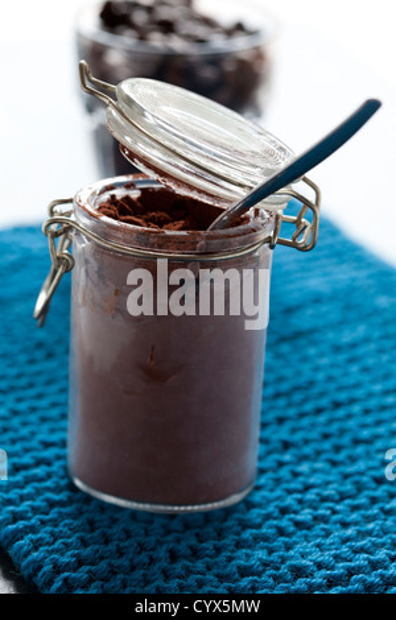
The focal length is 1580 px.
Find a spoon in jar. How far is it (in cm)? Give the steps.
Pixel: (300, 164)
Endpoints: (209, 230), (380, 103)
Size in the image = √((380 - 209)² + (230 - 103)²) = 213 px
True size ≈ 6.9 cm
Depth = focal length · true size / size in the image = 1580 · 6.9 / 213 = 51.2 cm
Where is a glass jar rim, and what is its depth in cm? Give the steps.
Pixel: (164, 235)
Endpoints: (74, 206), (269, 243)
Size in the image = √((269 - 74)² + (243 - 206)²) = 198 px
True size ≈ 6.8 cm
Depth = focal length · true size / size in the image = 1580 · 6.8 / 198 = 54.3 cm
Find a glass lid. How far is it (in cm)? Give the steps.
Pixel: (193, 143)
Endpoints: (108, 106), (287, 199)
Size in the image = √((287 - 108)² + (199 - 106)²) = 202 px
True size ≈ 6.9 cm
Depth = focal length · true size / size in the image = 1580 · 6.9 / 202 = 54.0 cm
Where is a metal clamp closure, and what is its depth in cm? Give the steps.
Pixel: (57, 259)
Endpoints: (41, 326), (66, 198)
Size in the image = √((66 - 41)² + (326 - 198)²) = 130 px
True size ≈ 4.8 cm
Depth = focal length · true size / size in the image = 1580 · 4.8 / 130 = 58.3 cm
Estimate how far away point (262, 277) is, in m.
0.562
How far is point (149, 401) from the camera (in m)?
0.559
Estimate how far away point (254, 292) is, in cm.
55.6
